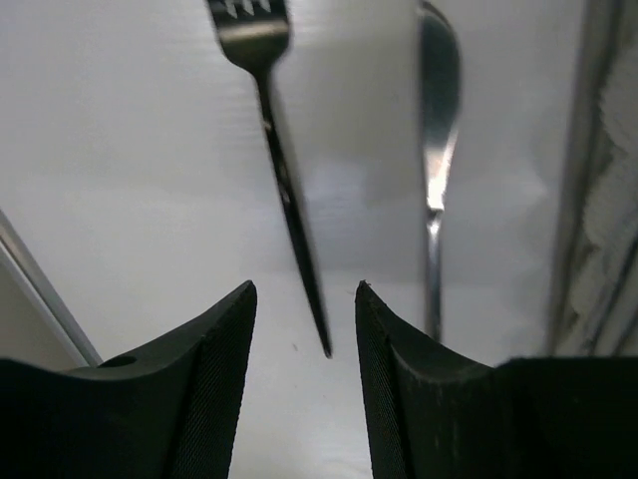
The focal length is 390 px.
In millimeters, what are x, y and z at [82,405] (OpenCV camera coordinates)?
(-28, 19, 46)

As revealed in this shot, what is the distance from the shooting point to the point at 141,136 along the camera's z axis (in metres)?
0.166

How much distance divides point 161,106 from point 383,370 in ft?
0.447

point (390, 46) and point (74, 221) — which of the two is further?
point (74, 221)

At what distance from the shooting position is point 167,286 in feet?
0.709

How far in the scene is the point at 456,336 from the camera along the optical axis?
21.1cm

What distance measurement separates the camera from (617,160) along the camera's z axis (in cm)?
12.8

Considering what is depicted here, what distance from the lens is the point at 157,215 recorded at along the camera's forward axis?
188 mm

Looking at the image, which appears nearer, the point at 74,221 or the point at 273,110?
the point at 273,110

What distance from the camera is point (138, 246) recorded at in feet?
0.662

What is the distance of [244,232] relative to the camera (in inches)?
7.40

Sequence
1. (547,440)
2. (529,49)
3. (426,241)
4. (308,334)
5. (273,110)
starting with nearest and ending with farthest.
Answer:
(547,440) → (529,49) → (273,110) → (426,241) → (308,334)

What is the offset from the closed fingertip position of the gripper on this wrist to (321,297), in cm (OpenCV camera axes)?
(0.7, 1.2, 5.7)

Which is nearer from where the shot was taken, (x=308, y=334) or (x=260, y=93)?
(x=260, y=93)

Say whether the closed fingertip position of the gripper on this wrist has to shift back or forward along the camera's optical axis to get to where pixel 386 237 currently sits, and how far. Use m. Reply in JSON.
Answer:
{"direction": "forward", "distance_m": 0.030}

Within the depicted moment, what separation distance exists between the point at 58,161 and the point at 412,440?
0.191 metres

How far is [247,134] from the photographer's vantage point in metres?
0.160

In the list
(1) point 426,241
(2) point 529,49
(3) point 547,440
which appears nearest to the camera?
(3) point 547,440

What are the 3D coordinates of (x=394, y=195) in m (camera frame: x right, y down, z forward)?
(0.032, -0.021, 0.167)

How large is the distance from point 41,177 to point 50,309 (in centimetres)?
9.9

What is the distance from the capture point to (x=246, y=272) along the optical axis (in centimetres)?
20.3

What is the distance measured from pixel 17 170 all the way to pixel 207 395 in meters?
0.169

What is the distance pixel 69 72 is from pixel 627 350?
26.6cm

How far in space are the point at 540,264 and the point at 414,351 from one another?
0.127 metres

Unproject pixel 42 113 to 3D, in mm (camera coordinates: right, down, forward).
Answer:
(-118, -55, 165)

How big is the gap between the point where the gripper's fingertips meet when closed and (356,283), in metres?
0.055

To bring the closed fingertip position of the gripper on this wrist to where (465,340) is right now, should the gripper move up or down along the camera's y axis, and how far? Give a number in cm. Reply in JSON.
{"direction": "down", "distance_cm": 3.6}
